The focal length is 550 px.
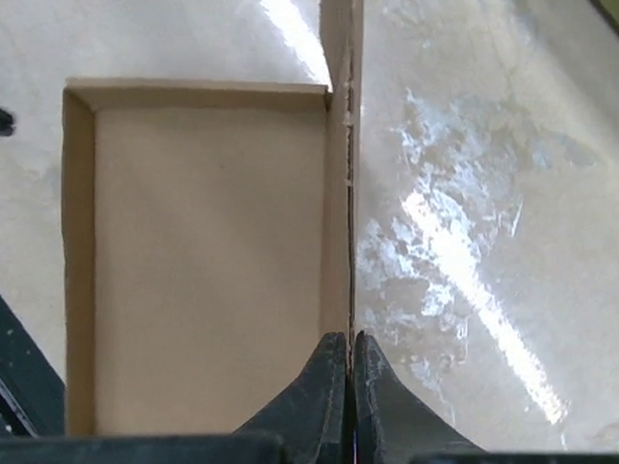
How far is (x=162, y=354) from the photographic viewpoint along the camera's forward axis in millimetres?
312

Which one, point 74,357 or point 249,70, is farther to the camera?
point 249,70

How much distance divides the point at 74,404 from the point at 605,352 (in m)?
0.303

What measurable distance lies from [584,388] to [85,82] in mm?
327

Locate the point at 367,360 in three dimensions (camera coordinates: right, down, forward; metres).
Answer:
(0.012, 0.027, 0.113)

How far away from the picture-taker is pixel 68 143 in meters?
0.304

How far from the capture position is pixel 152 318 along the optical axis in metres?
0.313

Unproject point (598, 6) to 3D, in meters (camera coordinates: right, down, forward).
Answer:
(0.166, -0.130, 0.309)

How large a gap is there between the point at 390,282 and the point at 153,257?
5.30 inches

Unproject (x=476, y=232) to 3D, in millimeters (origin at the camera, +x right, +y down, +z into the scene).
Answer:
(97, 0, 313)

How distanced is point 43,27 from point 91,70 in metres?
0.038

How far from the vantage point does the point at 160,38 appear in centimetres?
33.5

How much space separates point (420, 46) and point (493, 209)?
0.103m

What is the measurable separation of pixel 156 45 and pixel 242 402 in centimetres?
21.3

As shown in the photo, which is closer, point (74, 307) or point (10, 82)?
point (74, 307)

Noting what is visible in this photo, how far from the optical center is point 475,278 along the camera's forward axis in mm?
312

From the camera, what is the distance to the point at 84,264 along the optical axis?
0.310 metres

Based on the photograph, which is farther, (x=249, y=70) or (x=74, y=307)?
(x=249, y=70)

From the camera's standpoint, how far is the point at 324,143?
30.4 cm

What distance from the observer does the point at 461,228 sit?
31.4 centimetres

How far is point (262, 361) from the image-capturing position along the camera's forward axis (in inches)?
12.11
